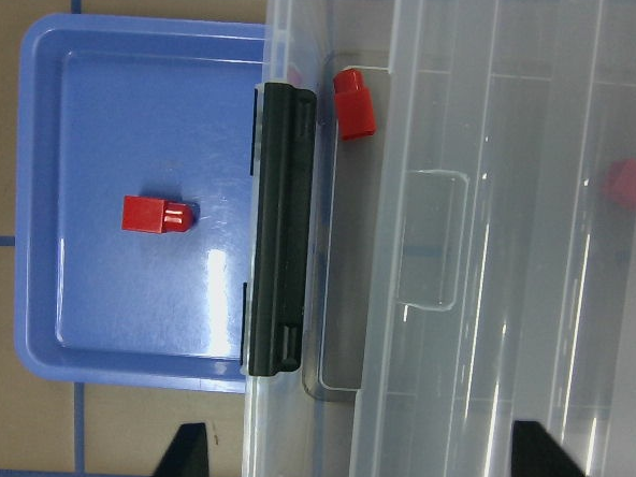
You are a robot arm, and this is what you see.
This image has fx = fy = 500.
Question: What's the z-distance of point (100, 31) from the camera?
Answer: about 0.450 m

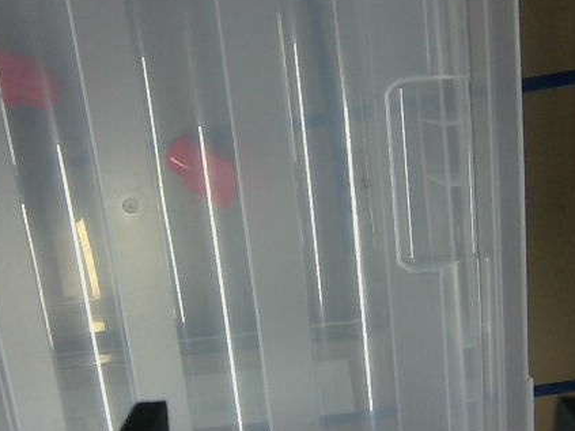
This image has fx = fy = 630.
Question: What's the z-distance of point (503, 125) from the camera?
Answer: about 0.260 m

